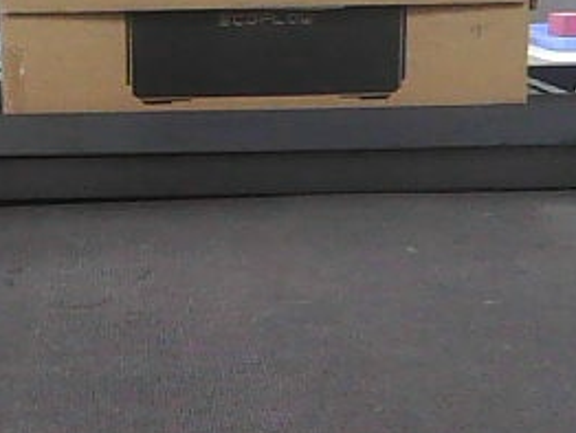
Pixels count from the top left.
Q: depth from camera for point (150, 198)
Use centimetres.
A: ~94.9 centimetres
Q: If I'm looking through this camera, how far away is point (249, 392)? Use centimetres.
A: ~57.6 centimetres
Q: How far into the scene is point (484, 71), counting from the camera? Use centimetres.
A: ~109.2 centimetres
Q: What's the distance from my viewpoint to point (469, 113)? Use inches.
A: ~38.8 inches
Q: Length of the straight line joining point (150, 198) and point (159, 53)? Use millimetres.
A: ~167 millimetres
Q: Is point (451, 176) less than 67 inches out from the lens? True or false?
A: true
